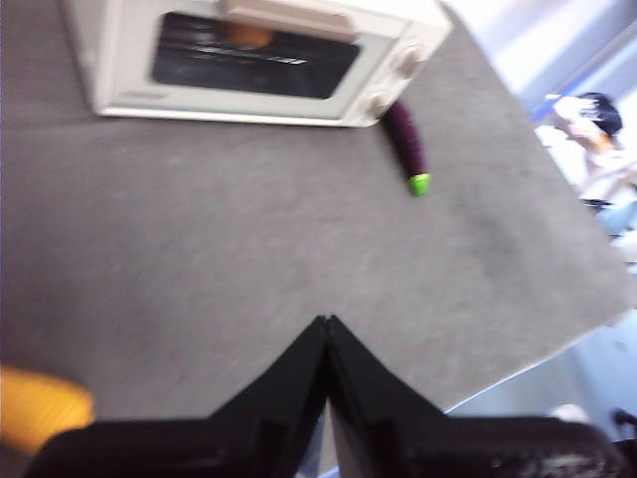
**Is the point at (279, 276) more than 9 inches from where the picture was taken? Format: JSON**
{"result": true}

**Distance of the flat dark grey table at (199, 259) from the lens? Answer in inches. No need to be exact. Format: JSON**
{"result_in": 18}

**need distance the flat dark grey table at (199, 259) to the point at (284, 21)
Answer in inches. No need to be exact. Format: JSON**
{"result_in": 9}

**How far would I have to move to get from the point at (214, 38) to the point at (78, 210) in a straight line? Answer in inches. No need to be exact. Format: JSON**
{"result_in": 8}

